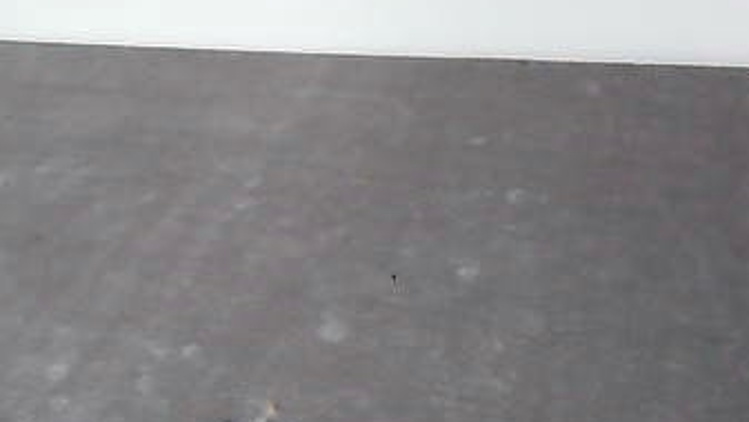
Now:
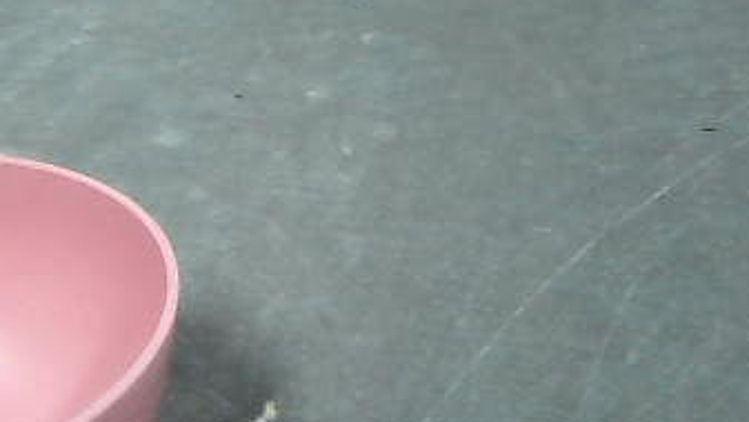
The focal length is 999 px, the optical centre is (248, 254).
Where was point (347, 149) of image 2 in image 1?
[500, 347]
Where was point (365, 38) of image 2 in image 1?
[511, 198]
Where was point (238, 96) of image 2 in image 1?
[394, 276]
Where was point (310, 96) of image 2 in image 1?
[461, 277]
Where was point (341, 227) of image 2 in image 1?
out of view
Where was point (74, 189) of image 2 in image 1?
out of view
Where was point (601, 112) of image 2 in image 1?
[745, 300]
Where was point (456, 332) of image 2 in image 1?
out of view
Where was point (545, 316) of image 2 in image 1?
out of view
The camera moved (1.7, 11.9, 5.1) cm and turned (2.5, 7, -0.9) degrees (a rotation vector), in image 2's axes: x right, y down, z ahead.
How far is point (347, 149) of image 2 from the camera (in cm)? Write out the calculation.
In image 1: (500, 347)
Lens distortion: small
Corrected for the turn = (500, 347) rotated by (-2.5, -7, 0.9) degrees = (373, 392)
Disparity in y = 392 - 149 = 243 px
Pixels from centre = 392 - 254 = 138 px
Depth = (focal length × move down - pixels from centre × move ahead) / disparity = (999 × 11.9 - 138 × 5.1) / 243 = (11888.1 - 703.8) / 243 = 11184.3 / 243 = 46.0 cm
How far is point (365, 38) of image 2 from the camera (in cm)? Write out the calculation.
In image 1: (511, 198)
Lens distortion: small
Corrected for the turn = (511, 198) rotated by (-2.5, -7, 0.9) degrees = (384, 246)
Disparity in y = 246 - 38 = 208 px
Pixels from centre = 246 - 254 = -8 px
Depth = (focal length × move down - pixels from centre × move ahead) / disparity = (999 × 11.9 - (-8) × 5.1) / 208 = (11888.1 - (-40.8)) / 208 = 11928.9 / 208 = 57.4 cm
